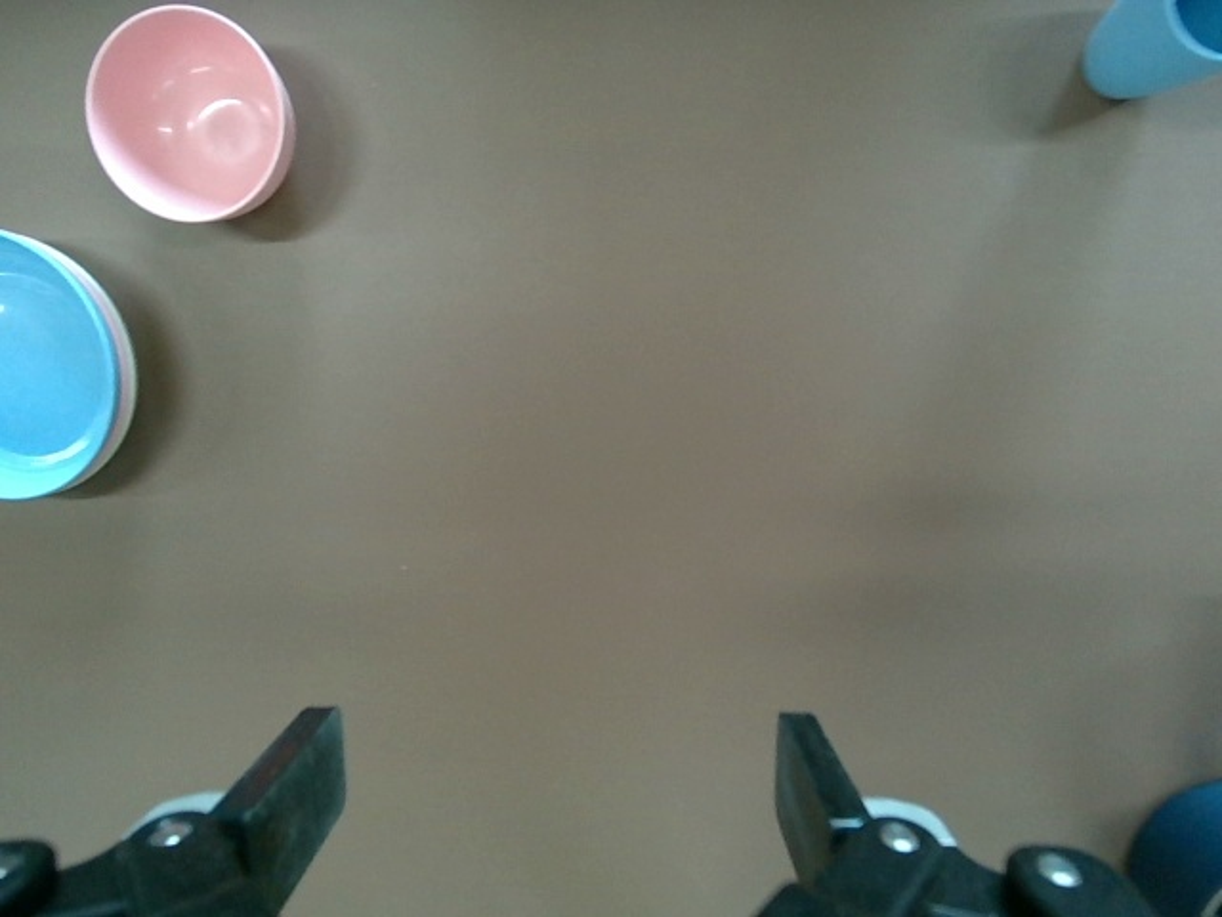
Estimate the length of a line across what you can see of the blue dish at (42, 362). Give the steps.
Real size ~ 17.1 cm
Opposite edges: (68, 256), (68, 488)
Size in the image = 488 - 256 = 232 px
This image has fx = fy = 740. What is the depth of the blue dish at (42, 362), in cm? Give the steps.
Depth = focal length * real size / size in the image = 740 * 17.1 / 232 = 54.5 cm
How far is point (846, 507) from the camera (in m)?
0.555
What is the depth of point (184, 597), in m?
0.604
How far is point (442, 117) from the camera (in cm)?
52.8
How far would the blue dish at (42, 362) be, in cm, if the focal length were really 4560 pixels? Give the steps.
Depth = focal length * real size / size in the image = 4560 * 17.1 / 232 = 336.1 cm
